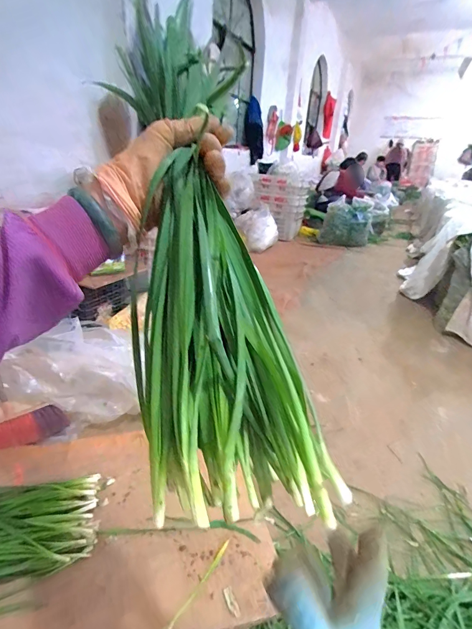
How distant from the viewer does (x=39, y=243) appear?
26.1 cm

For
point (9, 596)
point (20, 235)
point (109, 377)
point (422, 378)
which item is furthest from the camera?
point (422, 378)

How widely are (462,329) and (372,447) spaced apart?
3.523 feet

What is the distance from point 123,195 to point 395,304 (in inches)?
97.14

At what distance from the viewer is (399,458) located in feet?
4.067

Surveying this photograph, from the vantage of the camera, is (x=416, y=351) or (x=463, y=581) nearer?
(x=463, y=581)

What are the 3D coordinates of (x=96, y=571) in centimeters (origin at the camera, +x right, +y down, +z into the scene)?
(-20.7, 38.1, 50.4)

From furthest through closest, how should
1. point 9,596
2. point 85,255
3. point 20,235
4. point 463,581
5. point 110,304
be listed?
point 110,304 → point 463,581 → point 9,596 → point 85,255 → point 20,235

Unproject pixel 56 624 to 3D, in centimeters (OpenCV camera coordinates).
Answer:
(-23.4, 40.3, 43.8)

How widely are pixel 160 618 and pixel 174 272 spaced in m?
0.487

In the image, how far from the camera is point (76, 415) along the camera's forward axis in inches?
46.63

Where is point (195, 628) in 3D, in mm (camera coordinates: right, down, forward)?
(-54, 414, 453)

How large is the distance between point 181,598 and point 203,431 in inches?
15.69

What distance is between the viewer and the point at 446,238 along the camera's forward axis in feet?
7.333

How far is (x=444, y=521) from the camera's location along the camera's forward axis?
994 millimetres

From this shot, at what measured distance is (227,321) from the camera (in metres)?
0.259

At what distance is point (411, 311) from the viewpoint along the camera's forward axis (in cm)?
236.8

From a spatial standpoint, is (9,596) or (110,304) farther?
(110,304)

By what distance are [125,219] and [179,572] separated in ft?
1.678

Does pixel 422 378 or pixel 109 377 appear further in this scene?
pixel 422 378

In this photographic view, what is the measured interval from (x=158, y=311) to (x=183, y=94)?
228 mm

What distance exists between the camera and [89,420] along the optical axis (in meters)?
1.198

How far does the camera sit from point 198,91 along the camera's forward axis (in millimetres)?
368
